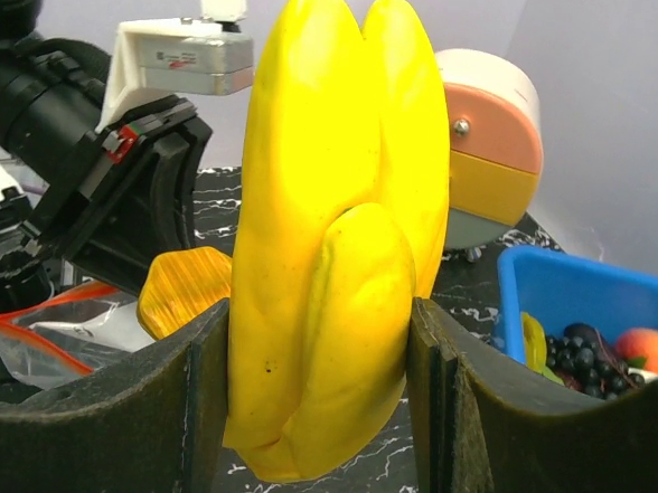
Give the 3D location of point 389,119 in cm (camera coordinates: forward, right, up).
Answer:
(12.5, 1.6, 3.3)

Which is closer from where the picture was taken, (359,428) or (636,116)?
(359,428)

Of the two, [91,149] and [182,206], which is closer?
[91,149]

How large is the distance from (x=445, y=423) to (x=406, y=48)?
0.093 m

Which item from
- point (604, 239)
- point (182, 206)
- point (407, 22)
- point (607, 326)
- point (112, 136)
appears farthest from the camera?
point (604, 239)

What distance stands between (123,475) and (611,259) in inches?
31.54

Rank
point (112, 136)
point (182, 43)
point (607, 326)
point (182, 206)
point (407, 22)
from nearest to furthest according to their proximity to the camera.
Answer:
point (407, 22)
point (182, 43)
point (112, 136)
point (182, 206)
point (607, 326)

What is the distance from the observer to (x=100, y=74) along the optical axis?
26.2 centimetres

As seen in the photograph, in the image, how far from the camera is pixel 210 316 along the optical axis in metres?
0.124

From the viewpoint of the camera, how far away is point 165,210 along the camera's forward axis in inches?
10.24

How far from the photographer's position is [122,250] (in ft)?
0.903

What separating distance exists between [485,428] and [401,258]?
55 mm

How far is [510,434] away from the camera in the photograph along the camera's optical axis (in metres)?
0.061

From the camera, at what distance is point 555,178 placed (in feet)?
2.666

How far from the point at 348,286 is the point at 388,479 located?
41.3 centimetres

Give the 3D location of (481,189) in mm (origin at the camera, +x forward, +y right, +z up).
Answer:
(621, 198, 74)

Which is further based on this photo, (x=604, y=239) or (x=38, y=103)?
(x=604, y=239)

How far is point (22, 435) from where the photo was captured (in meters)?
0.048

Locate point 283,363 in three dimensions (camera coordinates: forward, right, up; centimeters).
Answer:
(12.2, -1.1, -2.9)

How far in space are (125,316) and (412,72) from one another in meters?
0.234

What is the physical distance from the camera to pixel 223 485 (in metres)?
0.437

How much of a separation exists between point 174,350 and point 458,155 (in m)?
0.560

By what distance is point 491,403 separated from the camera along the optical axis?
0.225 feet
